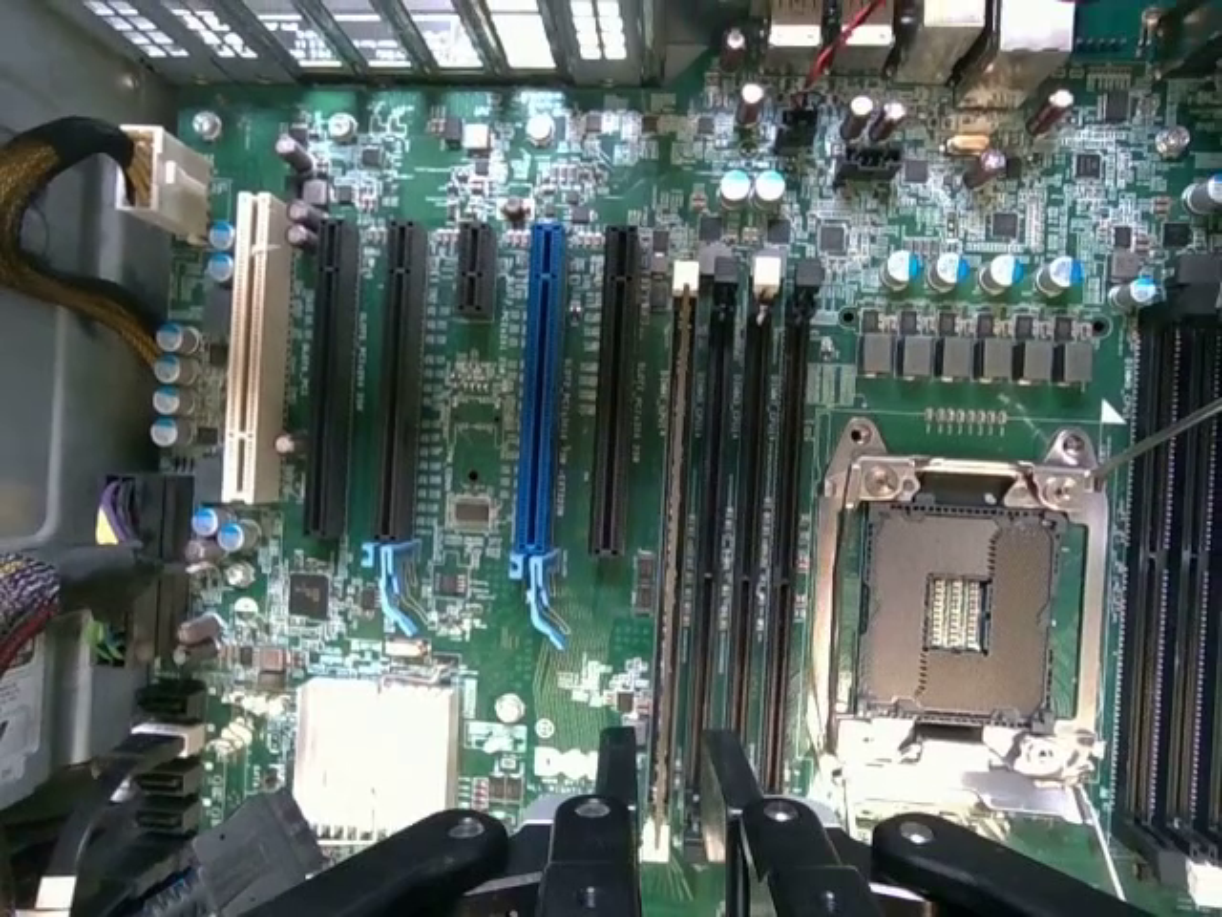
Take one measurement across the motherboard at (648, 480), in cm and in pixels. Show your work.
True size ≈ 26.3 cm
Edge pixels: (193, 474), (1128, 487)
Size in pixels = √((1128 - 193)² + (487 - 474)²) = 935 px
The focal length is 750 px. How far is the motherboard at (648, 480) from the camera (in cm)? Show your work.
Distance from the camera = focal length · true size / size in pixels = 750 · 26.3 / 935 = 21.1 cm
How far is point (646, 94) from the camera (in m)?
0.212
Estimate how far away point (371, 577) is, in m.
0.219
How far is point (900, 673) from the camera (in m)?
0.205
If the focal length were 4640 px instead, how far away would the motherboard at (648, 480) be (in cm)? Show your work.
Distance from the camera = focal length · true size / size in pixels = 4640 · 26.3 / 935 = 130.5 cm
